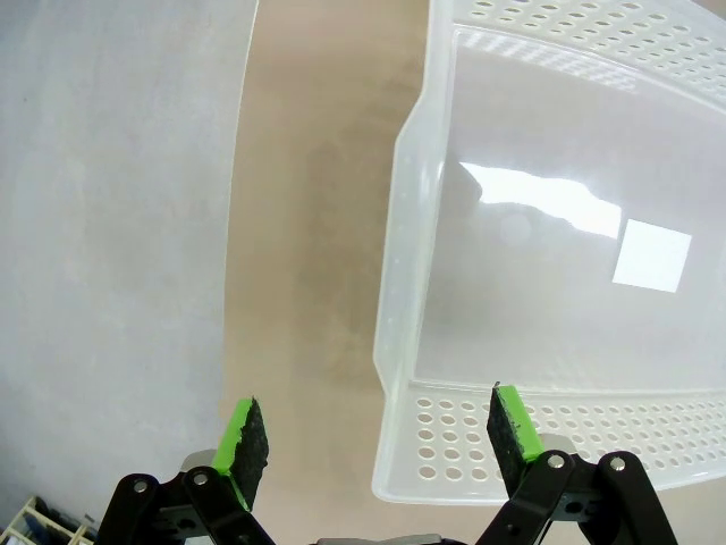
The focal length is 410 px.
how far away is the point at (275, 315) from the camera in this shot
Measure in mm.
209 millimetres
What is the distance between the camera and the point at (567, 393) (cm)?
22.0 centimetres
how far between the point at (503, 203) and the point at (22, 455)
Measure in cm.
210.1 centimetres
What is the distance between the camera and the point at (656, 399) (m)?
0.212 metres
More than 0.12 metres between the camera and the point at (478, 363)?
yes
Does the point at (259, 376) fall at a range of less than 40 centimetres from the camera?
yes
